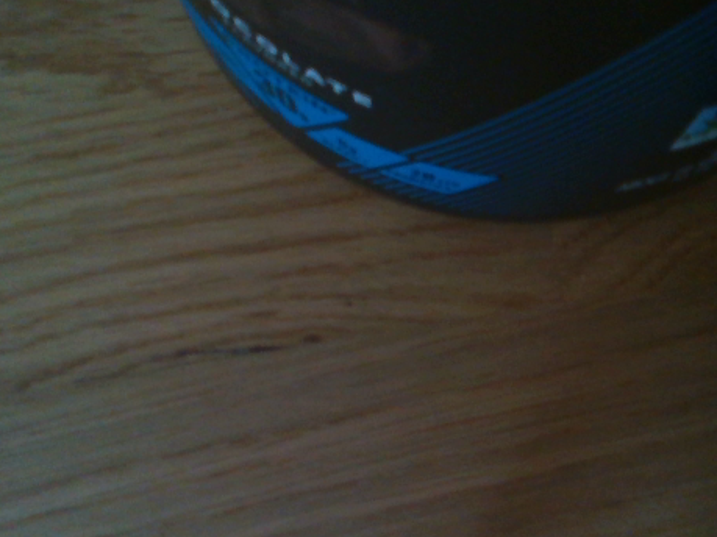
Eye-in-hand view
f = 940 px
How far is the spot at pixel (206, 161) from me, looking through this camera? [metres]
0.160 metres.
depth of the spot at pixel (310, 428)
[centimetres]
15.2 centimetres.
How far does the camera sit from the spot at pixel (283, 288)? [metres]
0.156 metres.
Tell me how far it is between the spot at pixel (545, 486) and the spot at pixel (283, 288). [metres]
0.053 metres.
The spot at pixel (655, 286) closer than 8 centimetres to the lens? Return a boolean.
False
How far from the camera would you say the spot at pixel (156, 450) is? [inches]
6.0 inches.
